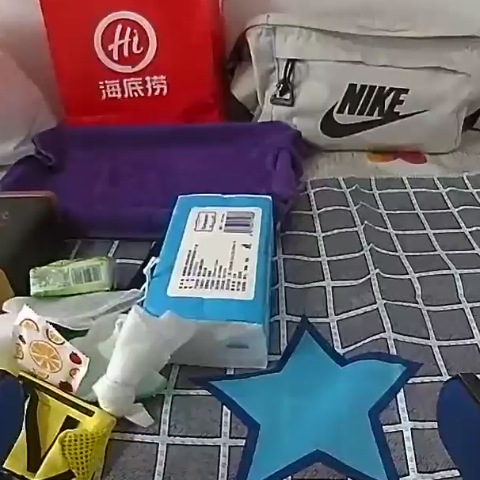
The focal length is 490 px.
Sweeping your eyes across this photo in one direction, from which side, left or right, should you start so that the green packet at (64,276) is seen before the blue tissue pack?

left

Is the x-value of the blue tissue pack larger than that of the green packet at (64,276) in the image?

yes

